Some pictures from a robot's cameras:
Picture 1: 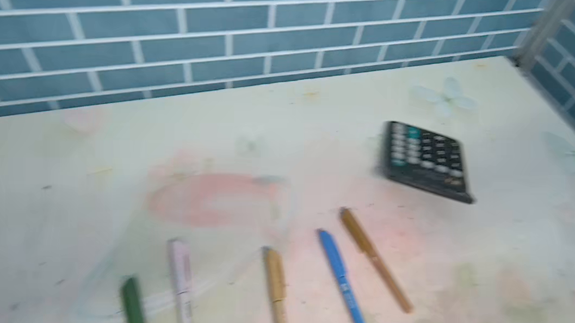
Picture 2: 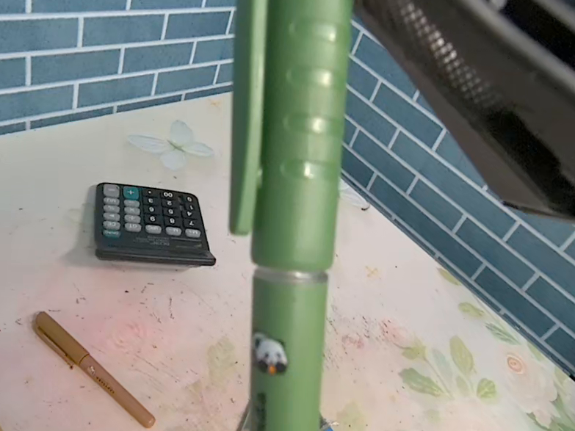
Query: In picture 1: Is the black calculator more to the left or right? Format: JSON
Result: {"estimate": "right"}
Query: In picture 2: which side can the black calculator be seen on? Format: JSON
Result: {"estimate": "left"}
